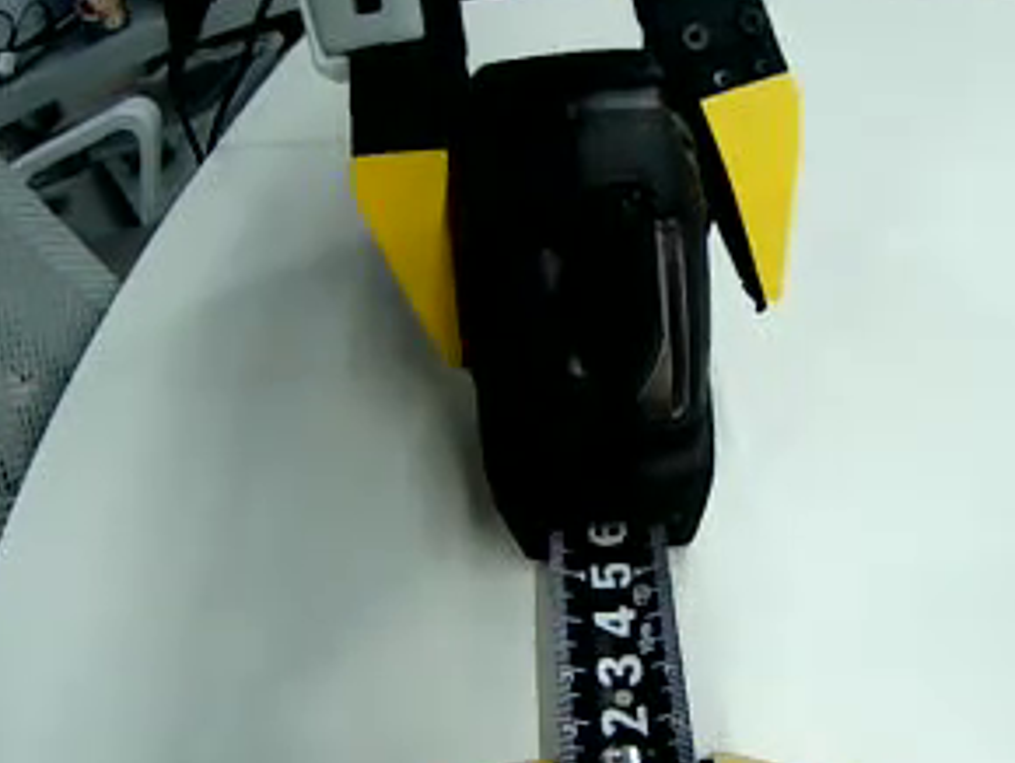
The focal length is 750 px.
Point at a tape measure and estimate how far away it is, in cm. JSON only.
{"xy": [617, 656], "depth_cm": 13.0}
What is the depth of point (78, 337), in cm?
22.9
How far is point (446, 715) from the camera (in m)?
0.13
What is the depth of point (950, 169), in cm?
25.2
